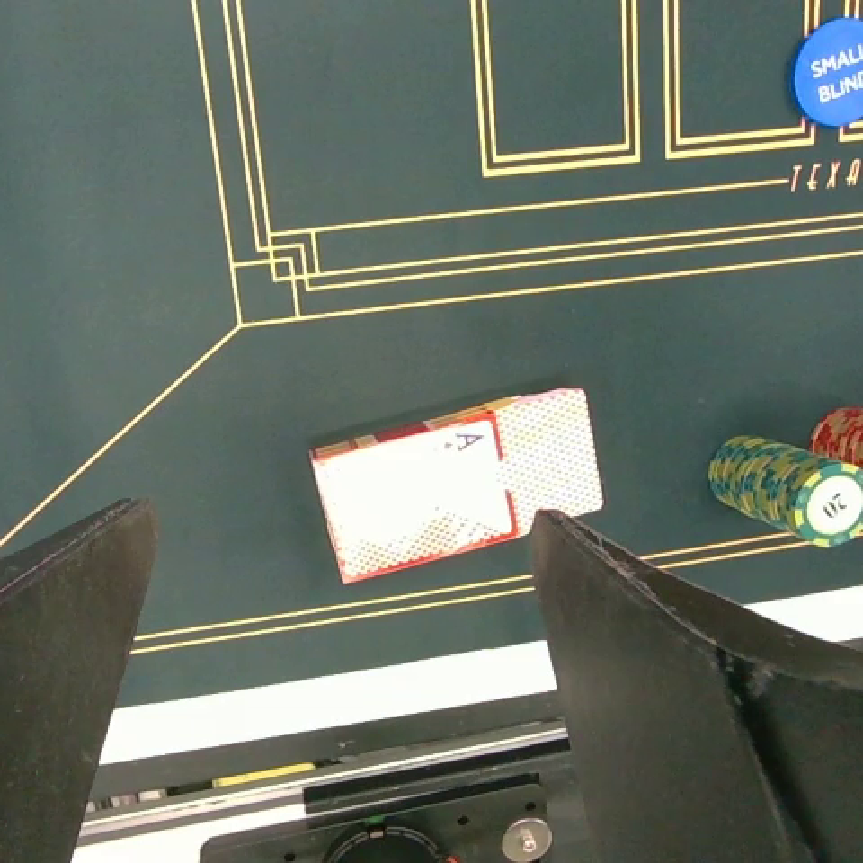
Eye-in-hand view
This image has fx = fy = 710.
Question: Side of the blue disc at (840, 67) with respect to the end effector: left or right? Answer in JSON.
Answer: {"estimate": "right"}

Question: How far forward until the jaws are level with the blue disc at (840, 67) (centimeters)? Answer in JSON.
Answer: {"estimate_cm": 27.5}

